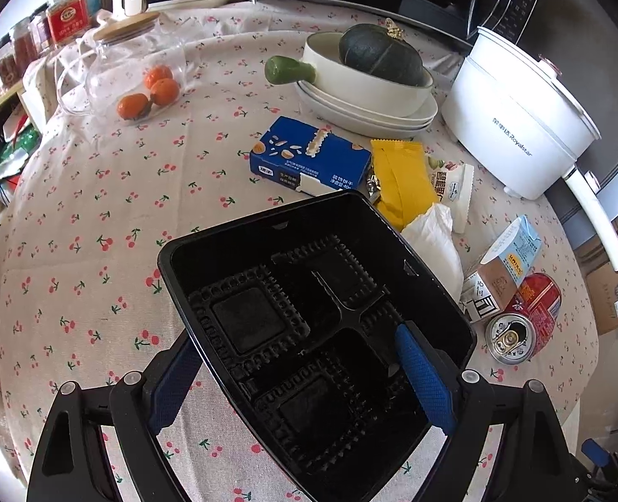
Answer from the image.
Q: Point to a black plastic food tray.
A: column 311, row 314
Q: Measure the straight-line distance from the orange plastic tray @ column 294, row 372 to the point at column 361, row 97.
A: not in frame
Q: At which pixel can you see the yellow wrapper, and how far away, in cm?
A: column 399, row 176, 19.2 centimetres
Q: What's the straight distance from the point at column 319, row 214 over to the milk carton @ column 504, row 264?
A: 13.4 centimetres
